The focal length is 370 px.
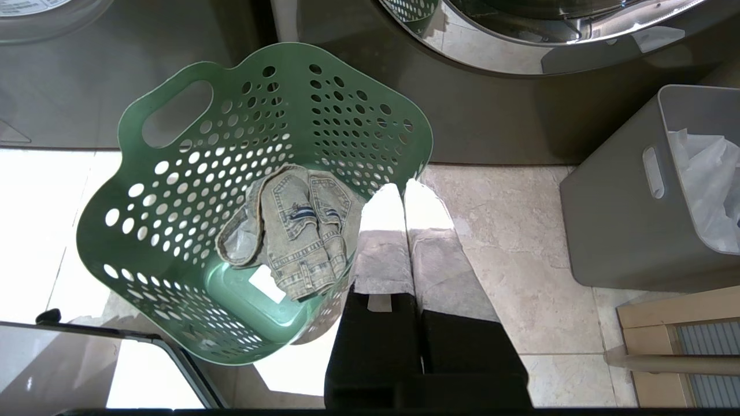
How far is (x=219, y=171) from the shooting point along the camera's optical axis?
1.815 feet

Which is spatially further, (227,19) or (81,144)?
(81,144)

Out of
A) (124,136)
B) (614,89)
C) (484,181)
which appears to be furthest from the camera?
(484,181)

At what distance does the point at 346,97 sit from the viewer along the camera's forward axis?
521 millimetres

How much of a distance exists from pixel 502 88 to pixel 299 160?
1.256 feet

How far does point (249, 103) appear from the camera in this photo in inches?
20.59

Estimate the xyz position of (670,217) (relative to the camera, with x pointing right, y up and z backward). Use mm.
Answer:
(399, -4, -510)

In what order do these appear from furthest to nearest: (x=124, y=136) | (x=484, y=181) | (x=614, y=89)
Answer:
(x=484, y=181), (x=614, y=89), (x=124, y=136)

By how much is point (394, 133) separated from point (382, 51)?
0.110 m

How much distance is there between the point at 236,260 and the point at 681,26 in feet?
2.364

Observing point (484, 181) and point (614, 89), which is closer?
point (614, 89)

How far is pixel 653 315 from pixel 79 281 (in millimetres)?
1011

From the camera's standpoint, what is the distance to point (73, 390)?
510 millimetres

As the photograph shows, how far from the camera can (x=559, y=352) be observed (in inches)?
27.61

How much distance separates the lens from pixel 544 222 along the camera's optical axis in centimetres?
76.3

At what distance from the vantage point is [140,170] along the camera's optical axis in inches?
17.11

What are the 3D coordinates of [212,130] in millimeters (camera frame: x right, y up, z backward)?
(-219, 111, -490)

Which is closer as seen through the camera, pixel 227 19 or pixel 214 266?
pixel 227 19

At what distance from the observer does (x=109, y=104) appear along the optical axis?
604 mm

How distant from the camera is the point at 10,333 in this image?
1.704ft

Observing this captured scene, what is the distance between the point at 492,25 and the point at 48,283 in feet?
2.646

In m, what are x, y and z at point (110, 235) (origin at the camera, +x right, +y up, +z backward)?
(-0.309, -0.024, -0.425)

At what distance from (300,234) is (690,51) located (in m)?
0.609
